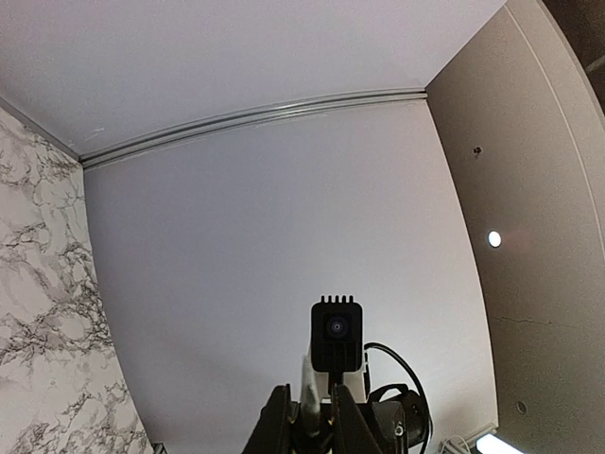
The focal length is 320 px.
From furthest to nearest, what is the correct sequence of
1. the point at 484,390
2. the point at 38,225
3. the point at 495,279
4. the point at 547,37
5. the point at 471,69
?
the point at 495,279
the point at 471,69
the point at 547,37
the point at 484,390
the point at 38,225

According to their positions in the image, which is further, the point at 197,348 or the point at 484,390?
the point at 484,390

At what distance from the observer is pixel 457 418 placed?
2.405 feet

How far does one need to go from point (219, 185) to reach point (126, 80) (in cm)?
32.8

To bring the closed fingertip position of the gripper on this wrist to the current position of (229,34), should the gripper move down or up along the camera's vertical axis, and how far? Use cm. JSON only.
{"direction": "up", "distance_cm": 38.4}

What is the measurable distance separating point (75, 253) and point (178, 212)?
10.15 inches

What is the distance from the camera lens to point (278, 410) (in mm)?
76

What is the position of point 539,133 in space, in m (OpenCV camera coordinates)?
(1.232, -0.532, 1.341)

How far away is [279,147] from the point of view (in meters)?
0.76

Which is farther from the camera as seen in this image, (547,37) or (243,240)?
(547,37)

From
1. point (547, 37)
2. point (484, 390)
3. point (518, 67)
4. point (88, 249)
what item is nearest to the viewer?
point (88, 249)

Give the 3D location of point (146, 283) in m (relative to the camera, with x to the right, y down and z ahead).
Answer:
(-0.372, 0.114, 0.662)

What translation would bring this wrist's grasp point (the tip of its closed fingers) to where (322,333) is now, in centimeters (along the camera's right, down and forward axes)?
(0.9, 1.7, 12.4)

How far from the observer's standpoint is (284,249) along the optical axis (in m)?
0.73

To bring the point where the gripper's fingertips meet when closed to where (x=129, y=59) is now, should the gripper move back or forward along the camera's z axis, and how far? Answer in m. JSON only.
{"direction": "forward", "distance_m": 0.322}

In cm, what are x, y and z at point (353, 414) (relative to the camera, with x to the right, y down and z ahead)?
(1.1, 4.6, 7.3)

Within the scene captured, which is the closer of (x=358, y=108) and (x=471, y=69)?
(x=358, y=108)

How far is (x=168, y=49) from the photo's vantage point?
434 mm

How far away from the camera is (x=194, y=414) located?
0.64m

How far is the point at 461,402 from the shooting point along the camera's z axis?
29.19 inches

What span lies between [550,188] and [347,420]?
1.84m

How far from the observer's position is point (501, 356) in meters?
1.97

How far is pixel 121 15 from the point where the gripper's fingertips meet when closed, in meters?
0.50

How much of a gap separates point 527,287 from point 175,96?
6.765 ft

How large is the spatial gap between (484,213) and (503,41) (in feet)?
3.76

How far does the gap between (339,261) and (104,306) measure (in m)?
0.57

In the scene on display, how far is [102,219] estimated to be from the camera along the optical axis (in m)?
0.66
